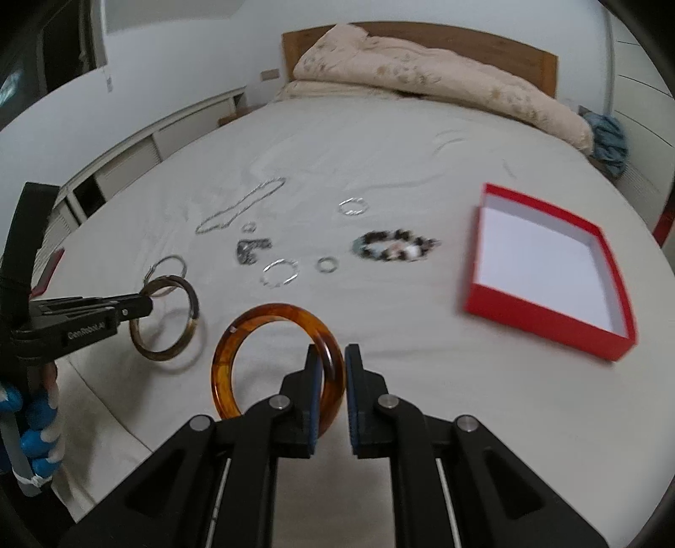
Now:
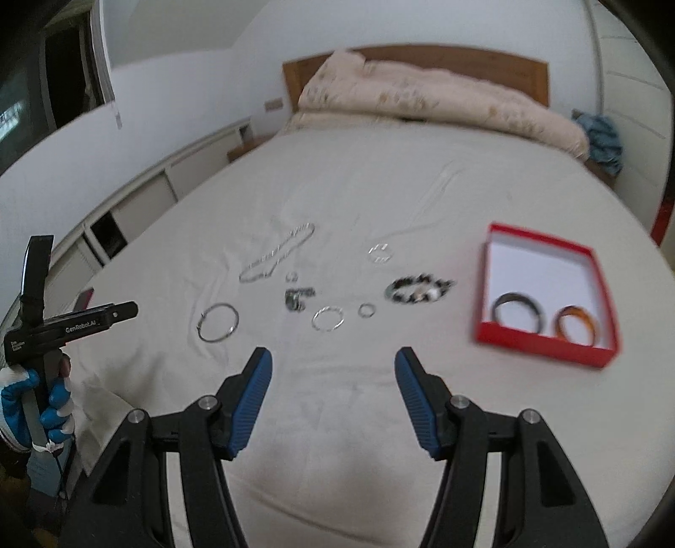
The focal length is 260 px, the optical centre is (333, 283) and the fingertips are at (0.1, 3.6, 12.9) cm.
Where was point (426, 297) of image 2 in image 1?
[402, 255]
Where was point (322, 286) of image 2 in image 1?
[280, 237]
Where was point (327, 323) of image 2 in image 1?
[278, 278]
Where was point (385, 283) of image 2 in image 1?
[354, 236]
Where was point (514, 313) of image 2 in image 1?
[511, 283]
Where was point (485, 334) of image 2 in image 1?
[475, 303]
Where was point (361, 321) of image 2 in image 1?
[319, 277]
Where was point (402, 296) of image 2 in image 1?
[372, 251]
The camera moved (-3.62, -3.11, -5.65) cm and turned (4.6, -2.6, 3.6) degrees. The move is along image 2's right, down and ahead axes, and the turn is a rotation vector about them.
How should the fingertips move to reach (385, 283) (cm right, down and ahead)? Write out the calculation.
In image 1: (354, 236)
Lens distortion: small
Without the rotation = (354, 236) rotated by (-4.6, 2.6, -3.6) degrees = (363, 256)
Parallax in y = 256 - 283 = -27 px
Pixels from centre = 256 - 283 = -27 px
Depth = (focal length * move down - pixels from centre * move ahead) / parallax = (260 * (-3.11) - (-27) * (-5.65)) / (-27) = (-808.6 - 152.55) / (-27) = -961.15 / (-27) = 35.6 cm
Right of the camera = (x - centre x) * depth / focal length = (385 - 333) * 35.6 / 260 = 7.1 cm
Down from the camera = (y - centre y) * depth / focal length = (283 - 283) * 35.6 / 260 = 0.0 cm
From the fingertips = (right, down, depth) - fingertips = (7.1, 0.0, 35.6) - (0.1, 3.6, 12.9) = (7.0, -3.6, 22.7) cm
Would closing now pinch that exact spot? no
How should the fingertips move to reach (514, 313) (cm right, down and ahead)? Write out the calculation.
In image 1: (511, 283)
Lens distortion: too large to triangulate
Depth by eye ~ 26.6 cm
Right of the camera ~ 22.7 cm
Down from the camera ~ 3.8 cm
From the fingertips = (right, down, depth) - fingertips = (22.7, 3.8, 26.6) - (0.1, 3.6, 12.9) = (22.6, 0.2, 13.7) cm
Would closing now pinch that exact spot? no
